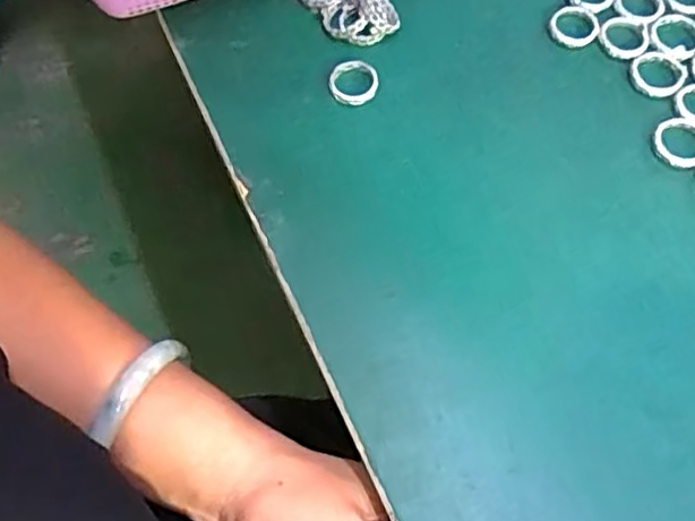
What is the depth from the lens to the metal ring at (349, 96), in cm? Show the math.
Opposite edges: (327, 83), (379, 83)
Real size across the line of sight ≈ 2.5 cm
Apparent size = 379 − 327 = 52 px
Focal length ≈ 710 px
Depth = focal length × real size ÷ apparent size = 710 × 2.5 ÷ 52 = 34.1 cm
